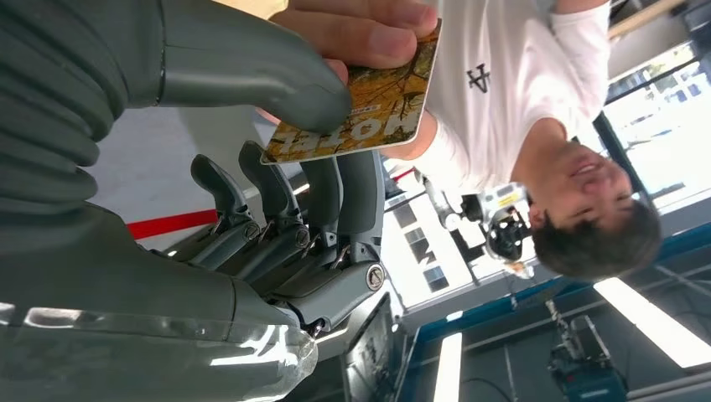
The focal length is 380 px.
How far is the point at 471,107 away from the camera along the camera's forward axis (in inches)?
28.10

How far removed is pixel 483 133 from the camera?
722 millimetres

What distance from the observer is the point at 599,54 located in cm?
66.5

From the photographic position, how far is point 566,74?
68.3 centimetres

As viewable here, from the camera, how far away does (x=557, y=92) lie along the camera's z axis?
2.245 feet

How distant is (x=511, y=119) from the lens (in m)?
0.700
